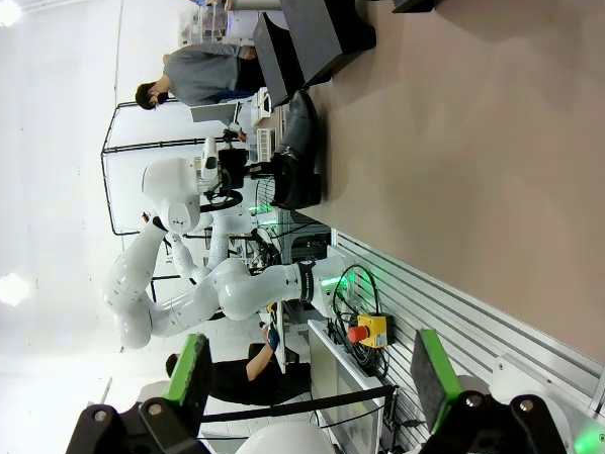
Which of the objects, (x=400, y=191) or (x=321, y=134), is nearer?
(x=400, y=191)

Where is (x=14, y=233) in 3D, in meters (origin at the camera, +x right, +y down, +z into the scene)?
(-4.248, 0.046, 4.222)

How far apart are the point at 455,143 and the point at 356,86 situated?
0.30 m

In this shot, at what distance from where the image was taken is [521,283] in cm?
30.4

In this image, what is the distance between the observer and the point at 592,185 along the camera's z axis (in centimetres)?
22.1

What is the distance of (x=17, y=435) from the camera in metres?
2.27

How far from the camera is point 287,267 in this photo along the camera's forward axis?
1100mm

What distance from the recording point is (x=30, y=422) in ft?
8.18

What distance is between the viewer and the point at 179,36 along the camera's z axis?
4985 millimetres

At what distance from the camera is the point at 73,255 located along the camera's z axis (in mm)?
4532

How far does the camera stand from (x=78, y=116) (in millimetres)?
4514

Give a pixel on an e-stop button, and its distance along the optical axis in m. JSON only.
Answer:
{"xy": [365, 332], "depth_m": 0.836}

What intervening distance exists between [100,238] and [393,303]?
490.0cm

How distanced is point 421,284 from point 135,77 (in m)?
5.46

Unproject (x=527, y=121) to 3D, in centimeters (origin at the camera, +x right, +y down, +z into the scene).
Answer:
(20.6, -9.8, 28.2)

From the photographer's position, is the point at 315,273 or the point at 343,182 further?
the point at 315,273

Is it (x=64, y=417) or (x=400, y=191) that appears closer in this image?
(x=400, y=191)

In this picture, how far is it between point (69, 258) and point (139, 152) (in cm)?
201.3
